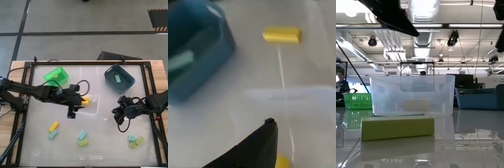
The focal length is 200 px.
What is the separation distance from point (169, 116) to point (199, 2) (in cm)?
23.1

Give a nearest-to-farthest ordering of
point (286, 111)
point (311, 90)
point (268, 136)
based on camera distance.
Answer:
point (268, 136)
point (311, 90)
point (286, 111)

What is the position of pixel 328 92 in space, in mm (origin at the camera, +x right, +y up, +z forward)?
(90, -10, 222)

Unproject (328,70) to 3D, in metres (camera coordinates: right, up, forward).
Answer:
(0.130, 0.024, 0.323)

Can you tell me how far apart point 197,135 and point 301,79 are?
199 mm

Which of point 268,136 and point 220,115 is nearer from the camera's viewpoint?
point 268,136

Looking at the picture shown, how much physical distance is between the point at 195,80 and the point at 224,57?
0.07 m

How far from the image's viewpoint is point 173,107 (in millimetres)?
411

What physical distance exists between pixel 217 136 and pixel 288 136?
120 mm

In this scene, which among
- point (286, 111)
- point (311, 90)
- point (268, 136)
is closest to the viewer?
point (268, 136)

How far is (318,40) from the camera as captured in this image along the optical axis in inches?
14.26

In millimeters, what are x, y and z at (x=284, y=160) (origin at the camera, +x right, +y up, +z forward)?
(43, -99, 251)

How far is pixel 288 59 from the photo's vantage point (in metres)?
0.37

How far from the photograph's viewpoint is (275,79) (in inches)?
13.92

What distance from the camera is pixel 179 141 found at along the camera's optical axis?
0.36m

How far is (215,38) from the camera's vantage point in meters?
0.46

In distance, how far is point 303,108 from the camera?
0.30 meters

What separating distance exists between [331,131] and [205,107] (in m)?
0.23

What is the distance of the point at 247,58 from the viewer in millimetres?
405

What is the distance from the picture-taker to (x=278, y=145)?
292 mm

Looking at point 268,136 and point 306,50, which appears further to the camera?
point 306,50

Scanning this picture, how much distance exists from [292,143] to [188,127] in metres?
0.19
